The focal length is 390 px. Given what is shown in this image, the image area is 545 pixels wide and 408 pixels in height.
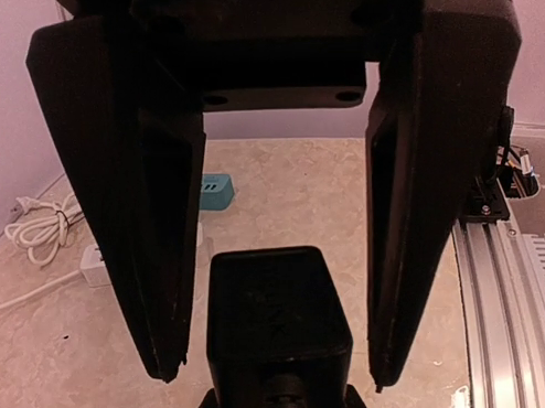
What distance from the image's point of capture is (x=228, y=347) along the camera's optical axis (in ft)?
0.212

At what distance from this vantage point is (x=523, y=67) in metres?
0.585

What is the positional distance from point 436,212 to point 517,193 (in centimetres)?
51.7

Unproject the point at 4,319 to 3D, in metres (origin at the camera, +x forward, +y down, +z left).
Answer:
(0.408, 0.148, 0.347)

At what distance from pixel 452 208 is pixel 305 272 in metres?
0.033

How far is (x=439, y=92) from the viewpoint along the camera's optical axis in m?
0.055

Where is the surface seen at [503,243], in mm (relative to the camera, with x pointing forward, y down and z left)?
(402, 45, -271)

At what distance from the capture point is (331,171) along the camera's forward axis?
589mm

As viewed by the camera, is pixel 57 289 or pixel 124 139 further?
pixel 57 289

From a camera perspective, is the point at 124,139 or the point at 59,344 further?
the point at 59,344

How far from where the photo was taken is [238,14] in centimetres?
6.4

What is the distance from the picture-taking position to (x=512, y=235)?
0.406 m

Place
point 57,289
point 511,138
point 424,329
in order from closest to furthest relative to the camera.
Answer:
point 424,329
point 57,289
point 511,138

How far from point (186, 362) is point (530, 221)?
43.8 centimetres

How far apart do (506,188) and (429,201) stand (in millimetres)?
524

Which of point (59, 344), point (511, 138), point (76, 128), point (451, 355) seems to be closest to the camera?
point (76, 128)

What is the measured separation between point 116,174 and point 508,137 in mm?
495

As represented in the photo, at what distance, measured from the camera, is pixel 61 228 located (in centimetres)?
51.4

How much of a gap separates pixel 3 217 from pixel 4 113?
0.197 meters

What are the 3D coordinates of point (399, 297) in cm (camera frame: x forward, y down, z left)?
(7.0, 1.8, -2.4)

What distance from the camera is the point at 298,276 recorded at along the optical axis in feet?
0.258

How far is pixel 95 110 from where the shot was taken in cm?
6.3

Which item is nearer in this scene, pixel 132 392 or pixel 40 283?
pixel 132 392
